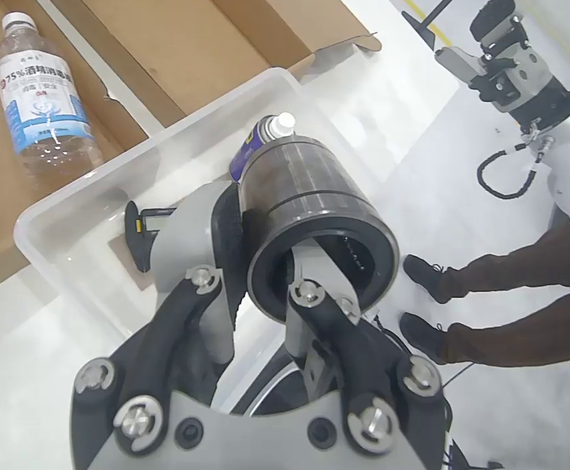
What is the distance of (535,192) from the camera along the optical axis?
224.3 centimetres

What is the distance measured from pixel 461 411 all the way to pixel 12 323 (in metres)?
1.591

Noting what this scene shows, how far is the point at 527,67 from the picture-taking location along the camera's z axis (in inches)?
13.29

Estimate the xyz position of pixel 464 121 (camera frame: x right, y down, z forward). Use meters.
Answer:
(1.168, -0.739, 2.080)

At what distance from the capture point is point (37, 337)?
25.5cm

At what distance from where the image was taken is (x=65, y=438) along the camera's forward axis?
0.250m

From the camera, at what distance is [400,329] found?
132.2 centimetres

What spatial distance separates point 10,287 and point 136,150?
167mm

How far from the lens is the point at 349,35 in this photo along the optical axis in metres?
0.511

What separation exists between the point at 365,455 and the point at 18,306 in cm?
31.3

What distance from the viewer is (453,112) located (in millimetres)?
2052

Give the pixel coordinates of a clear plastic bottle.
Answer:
(39, 110)

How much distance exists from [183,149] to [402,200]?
1439 mm

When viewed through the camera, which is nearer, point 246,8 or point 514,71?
point 514,71

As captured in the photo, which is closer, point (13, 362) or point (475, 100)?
point (13, 362)

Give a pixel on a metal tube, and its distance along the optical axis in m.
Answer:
[313,217], 0.106 m

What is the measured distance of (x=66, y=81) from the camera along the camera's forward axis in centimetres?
26.1

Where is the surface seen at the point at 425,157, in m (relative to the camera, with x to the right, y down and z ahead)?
(0.770, -0.428, 1.771)

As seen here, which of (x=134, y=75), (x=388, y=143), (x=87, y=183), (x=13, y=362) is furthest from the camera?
(x=388, y=143)
